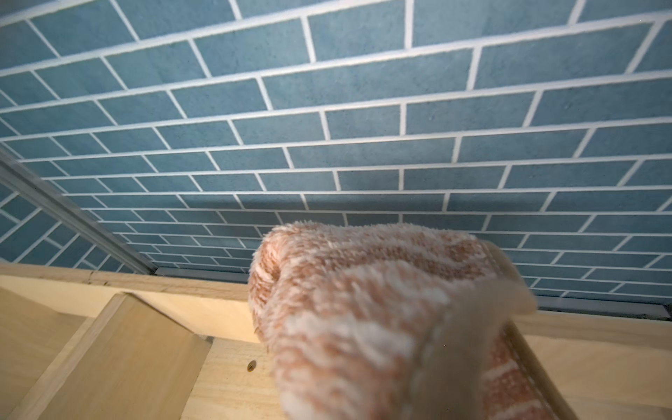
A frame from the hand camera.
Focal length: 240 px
> Check which of the point at (x=176, y=183) and the point at (x=82, y=23) is farther from the camera.
A: the point at (x=82, y=23) B: the point at (x=176, y=183)
B
> Check which of the point at (x=542, y=109) and the point at (x=272, y=151) is farther from the camera.
A: the point at (x=542, y=109) B: the point at (x=272, y=151)
B
> Check which of the point at (x=413, y=189) and the point at (x=236, y=357) is farther from the camera.
A: the point at (x=236, y=357) B: the point at (x=413, y=189)
B
> What's the range from the camera to the point at (x=232, y=133)?
A: 311 mm B: 202 mm
A
> Could you tell me how far apart the point at (x=272, y=151) and the point at (x=82, y=23) really are?
A: 150 mm B: 217 mm
B
